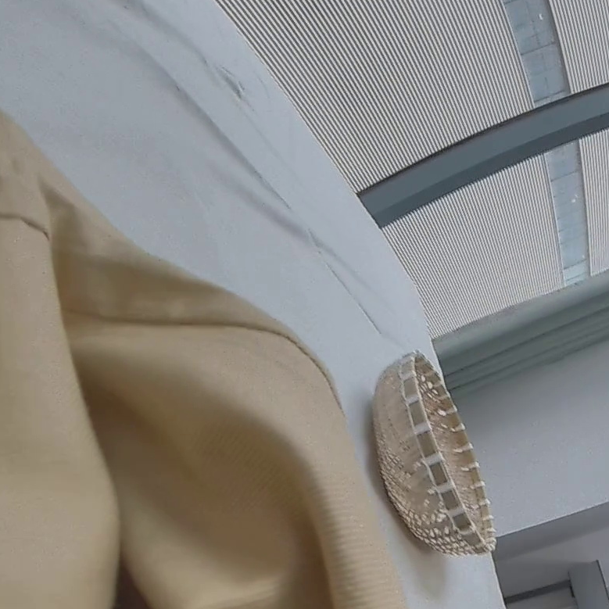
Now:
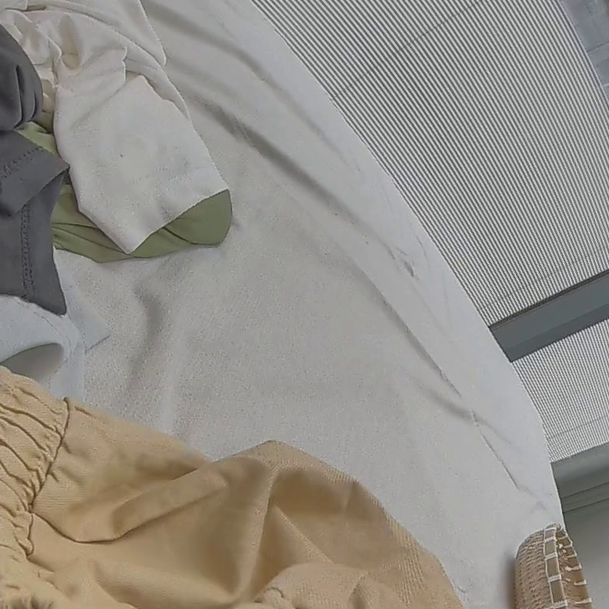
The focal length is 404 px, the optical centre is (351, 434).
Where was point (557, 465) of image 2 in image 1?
[438, 340]
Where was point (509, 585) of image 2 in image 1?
[364, 419]
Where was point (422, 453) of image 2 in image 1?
[218, 242]
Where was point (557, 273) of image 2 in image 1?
[427, 132]
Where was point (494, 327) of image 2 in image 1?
[362, 192]
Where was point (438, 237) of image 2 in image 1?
[292, 91]
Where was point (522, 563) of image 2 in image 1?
[379, 395]
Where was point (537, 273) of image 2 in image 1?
[404, 131]
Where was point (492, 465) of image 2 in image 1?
[340, 297]
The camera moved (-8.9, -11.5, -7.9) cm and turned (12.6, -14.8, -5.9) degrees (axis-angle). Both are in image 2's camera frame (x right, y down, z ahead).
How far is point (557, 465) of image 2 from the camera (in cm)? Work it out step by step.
In image 1: (438, 340)
Lens distortion: too large to triangulate
Depth by eye ≈ 170.5 cm
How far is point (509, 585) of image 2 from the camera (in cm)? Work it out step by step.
In image 1: (364, 419)
Lens distortion: too large to triangulate
Depth by eye ≈ 51.8 cm
